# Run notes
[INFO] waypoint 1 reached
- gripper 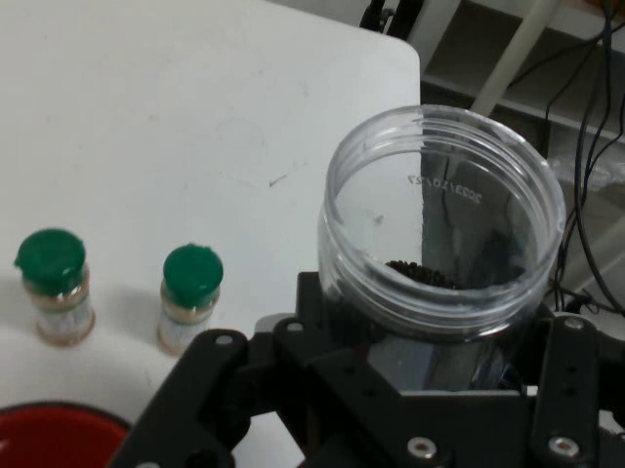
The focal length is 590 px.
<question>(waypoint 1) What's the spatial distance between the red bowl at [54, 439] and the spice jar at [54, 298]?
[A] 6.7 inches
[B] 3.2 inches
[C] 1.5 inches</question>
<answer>B</answer>
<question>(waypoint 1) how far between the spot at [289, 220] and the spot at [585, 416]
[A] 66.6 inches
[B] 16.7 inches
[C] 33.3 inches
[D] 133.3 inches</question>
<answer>B</answer>
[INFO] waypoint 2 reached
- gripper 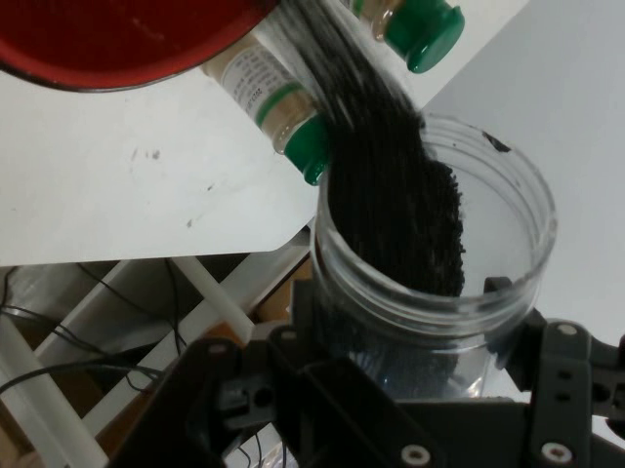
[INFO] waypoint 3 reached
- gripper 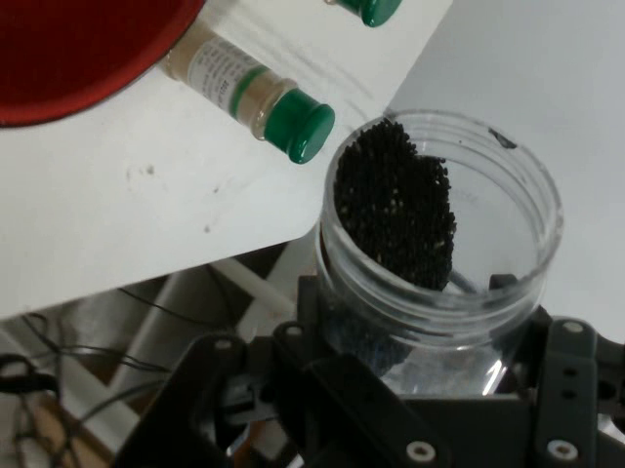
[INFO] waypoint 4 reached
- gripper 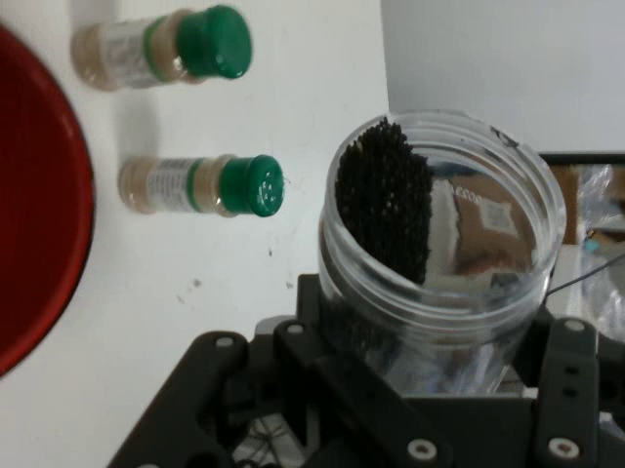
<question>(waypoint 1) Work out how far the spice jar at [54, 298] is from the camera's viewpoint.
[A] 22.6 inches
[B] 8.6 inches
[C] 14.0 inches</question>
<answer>C</answer>
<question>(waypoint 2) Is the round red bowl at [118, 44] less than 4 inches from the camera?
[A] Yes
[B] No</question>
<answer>B</answer>
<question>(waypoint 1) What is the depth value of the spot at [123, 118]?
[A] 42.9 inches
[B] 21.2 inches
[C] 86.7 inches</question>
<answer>B</answer>
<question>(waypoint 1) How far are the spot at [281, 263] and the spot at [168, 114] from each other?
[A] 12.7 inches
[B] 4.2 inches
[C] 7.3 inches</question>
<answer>C</answer>
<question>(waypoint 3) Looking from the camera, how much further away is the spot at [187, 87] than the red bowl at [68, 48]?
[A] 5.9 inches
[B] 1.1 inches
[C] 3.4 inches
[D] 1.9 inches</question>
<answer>A</answer>
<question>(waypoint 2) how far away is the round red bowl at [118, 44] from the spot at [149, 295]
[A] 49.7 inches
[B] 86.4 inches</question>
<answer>A</answer>
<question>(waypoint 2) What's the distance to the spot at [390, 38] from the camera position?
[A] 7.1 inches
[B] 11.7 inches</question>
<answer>B</answer>
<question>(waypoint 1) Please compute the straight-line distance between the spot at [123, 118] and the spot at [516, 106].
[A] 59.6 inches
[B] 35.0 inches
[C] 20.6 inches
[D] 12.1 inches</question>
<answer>B</answer>
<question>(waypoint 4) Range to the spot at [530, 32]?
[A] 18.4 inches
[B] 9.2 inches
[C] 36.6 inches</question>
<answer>C</answer>
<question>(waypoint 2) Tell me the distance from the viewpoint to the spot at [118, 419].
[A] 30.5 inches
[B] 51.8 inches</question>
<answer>B</answer>
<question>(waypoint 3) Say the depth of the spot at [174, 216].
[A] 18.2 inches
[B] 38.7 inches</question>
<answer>A</answer>
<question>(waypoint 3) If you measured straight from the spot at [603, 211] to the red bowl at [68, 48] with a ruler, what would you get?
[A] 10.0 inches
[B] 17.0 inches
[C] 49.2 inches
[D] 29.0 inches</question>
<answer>D</answer>
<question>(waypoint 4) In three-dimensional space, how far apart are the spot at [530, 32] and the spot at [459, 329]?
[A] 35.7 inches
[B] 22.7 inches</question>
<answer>A</answer>
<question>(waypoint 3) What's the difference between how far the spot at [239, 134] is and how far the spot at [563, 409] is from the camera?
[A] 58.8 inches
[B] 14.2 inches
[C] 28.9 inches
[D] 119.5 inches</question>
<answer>B</answer>
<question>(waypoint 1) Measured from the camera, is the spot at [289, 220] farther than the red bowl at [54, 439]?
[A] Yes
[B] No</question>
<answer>A</answer>
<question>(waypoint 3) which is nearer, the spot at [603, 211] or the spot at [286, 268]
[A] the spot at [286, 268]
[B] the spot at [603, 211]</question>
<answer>B</answer>
